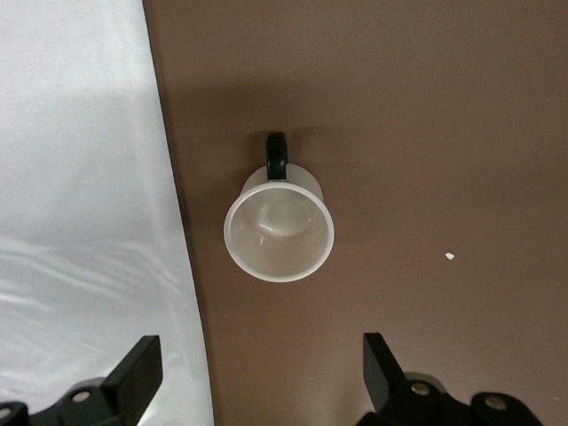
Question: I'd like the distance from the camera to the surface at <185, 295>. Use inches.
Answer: Approximately 17.0 in.

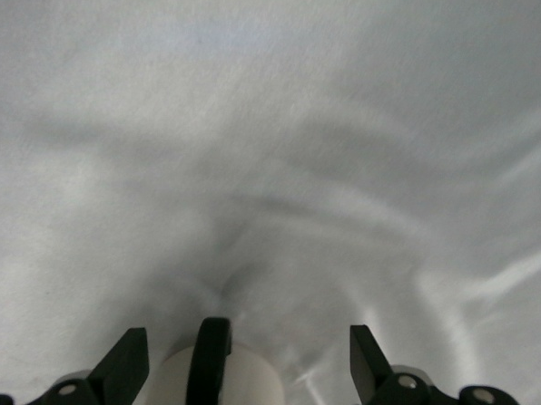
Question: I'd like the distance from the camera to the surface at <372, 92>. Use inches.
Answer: Approximately 7.0 in.

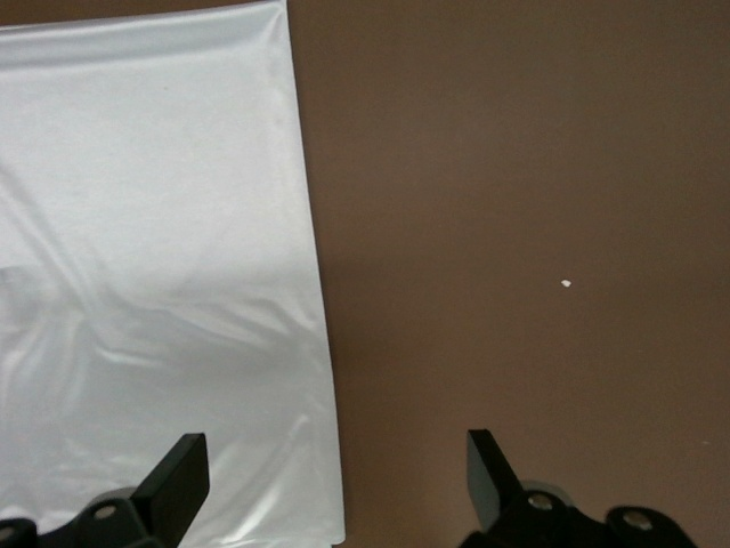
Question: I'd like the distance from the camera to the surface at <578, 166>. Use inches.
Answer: Approximately 20.4 in.

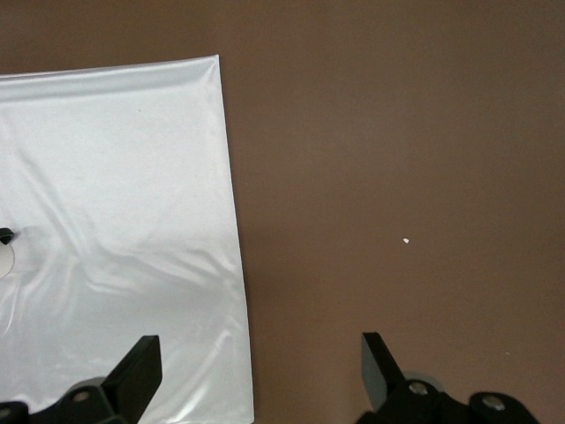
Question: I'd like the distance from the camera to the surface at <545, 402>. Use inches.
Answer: Approximately 25.5 in.

